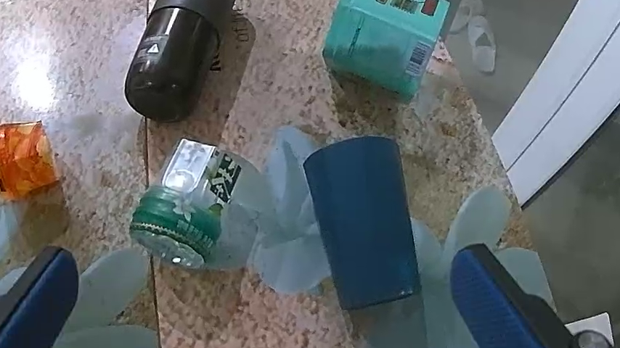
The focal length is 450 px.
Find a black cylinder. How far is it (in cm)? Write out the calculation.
Pixel: (182, 33)
Endpoints: (146, 21), (220, 48)
Span in pixels = sqrt((220 - 146)^2 + (48 - 21)^2) = 79 px
Actual span ≈ 7.4 cm
Distance from the camera = focal length * actual span / span in pixels = 450 * 7.4 / 79 = 42.2 cm
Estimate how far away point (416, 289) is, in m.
0.285
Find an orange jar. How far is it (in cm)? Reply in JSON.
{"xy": [19, 160], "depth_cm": 32.5}
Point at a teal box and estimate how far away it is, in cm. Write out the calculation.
Pixel: (385, 33)
Endpoints: (333, 12), (433, 53)
Span in pixels = sqrt((433 - 333)^2 + (53 - 12)^2) = 108 px
Actual span ≈ 9.3 cm
Distance from the camera = focal length * actual span / span in pixels = 450 * 9.3 / 108 = 38.8 cm
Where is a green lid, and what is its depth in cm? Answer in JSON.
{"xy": [189, 200], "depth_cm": 30.4}
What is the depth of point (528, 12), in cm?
168.7
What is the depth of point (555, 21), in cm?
167.7
